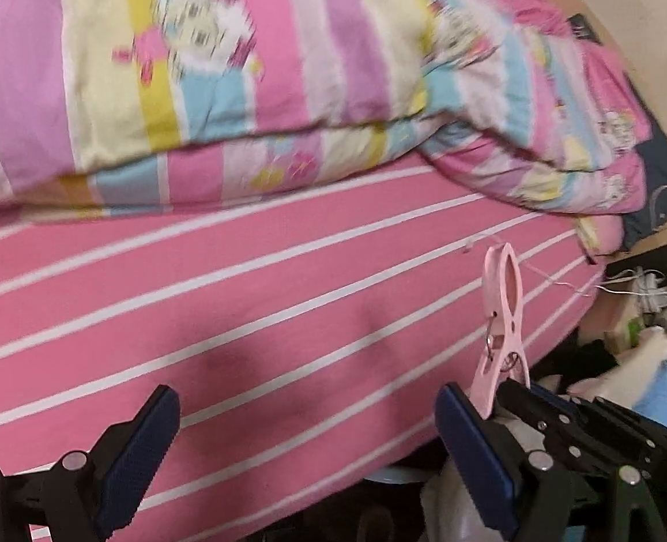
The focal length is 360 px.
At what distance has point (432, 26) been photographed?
13.86 inches

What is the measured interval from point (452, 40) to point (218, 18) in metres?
0.297

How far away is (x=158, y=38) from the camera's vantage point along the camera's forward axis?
0.784ft

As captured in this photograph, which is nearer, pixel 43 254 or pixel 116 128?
pixel 116 128

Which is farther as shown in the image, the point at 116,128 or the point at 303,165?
the point at 303,165

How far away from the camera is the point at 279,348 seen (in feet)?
1.207

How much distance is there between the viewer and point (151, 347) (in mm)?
312

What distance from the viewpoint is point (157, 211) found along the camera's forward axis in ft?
1.134

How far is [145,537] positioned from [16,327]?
258 mm

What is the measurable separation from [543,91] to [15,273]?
2.609ft

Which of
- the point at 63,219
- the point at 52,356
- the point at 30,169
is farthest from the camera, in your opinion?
the point at 63,219

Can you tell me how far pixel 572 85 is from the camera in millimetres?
584

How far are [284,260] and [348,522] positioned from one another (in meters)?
0.802

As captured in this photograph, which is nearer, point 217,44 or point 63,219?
point 217,44

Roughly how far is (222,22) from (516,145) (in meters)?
0.444

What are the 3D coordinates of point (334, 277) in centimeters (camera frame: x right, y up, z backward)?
(0.1, -0.7, -42.1)

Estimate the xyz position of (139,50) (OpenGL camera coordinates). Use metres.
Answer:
(-0.165, 0.199, -0.234)

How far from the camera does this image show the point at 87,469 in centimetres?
6.2

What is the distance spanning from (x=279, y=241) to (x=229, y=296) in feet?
0.288

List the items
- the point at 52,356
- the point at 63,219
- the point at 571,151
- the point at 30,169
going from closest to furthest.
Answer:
the point at 30,169 < the point at 52,356 < the point at 63,219 < the point at 571,151

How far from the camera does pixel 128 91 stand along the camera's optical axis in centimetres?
23.8

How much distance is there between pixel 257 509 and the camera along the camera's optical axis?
0.311 m

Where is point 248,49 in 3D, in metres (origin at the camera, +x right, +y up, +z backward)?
(-0.074, 0.207, -0.276)
